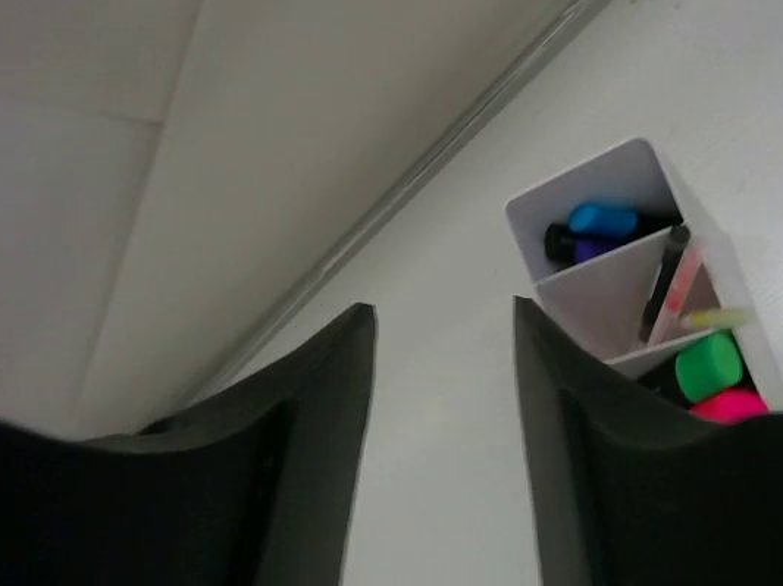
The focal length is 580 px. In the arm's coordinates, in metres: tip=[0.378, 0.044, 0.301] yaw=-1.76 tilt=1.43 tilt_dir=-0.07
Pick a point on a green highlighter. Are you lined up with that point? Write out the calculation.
Green highlighter: at (707, 363)
Going straight down, the gripper lands at: (762, 447)
Offset right in the image ~ 0.007 m (measured parallel to the ground, though from here the point appears left of the landing spot)
Offset up in the image ~ 0.027 m
Image right, in the arm's axes = (cos(yaw), sin(yaw)) = (cos(-1.76), sin(-1.76)) = (-0.188, -0.982)
Image up, in the arm's axes = (-sin(yaw), cos(yaw)) = (0.982, -0.188)
Move = offset right * image right + offset up * image up = 0.007 * (-0.188, -0.982) + 0.027 * (0.982, -0.188) = (0.025, -0.012) m
Goal = tip + move = (0.378, 0.044) + (0.025, -0.012) = (0.403, 0.032) m
Length of the move = sqrt(0.025**2 + (-0.012)**2) = 0.028 m
Lined up (within 0.02 m)? 0.028 >= 0.02, so no
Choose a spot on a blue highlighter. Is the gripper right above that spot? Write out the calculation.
Blue highlighter: at (601, 219)
Going straight down, the gripper lands at: (762, 447)
Offset right in the image ~ -0.032 m
Offset up in the image ~ 0.120 m
Image right, in the arm's axes = (cos(yaw), sin(yaw)) = (cos(-1.76), sin(-1.76)) = (-0.188, -0.982)
Image up, in the arm's axes = (-sin(yaw), cos(yaw)) = (0.982, -0.188)
Move = offset right * image right + offset up * image up = -0.032 * (-0.188, -0.982) + 0.120 * (0.982, -0.188) = (0.124, 0.009) m
Goal = tip + move = (0.378, 0.044) + (0.124, 0.009) = (0.502, 0.053) m
Length of the move = sqrt(0.124**2 + 0.009**2) = 0.124 m
Lined up (within 0.02 m)? 0.124 >= 0.02, so no
